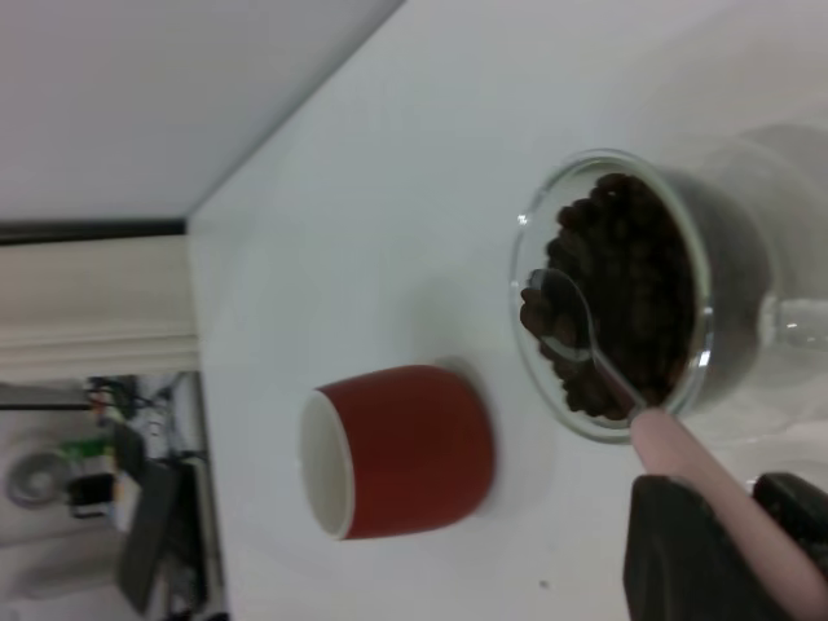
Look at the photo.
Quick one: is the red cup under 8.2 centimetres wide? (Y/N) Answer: N
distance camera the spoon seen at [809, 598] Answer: 10.8 centimetres
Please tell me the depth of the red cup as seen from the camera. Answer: 39.8 centimetres
